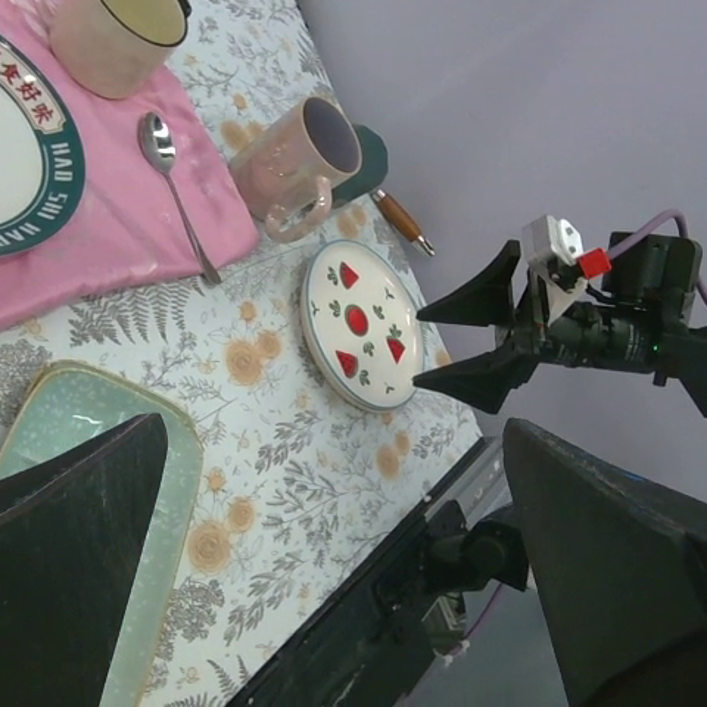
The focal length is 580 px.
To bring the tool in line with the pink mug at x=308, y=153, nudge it left.
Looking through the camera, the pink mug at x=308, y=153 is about 54.2 centimetres away.
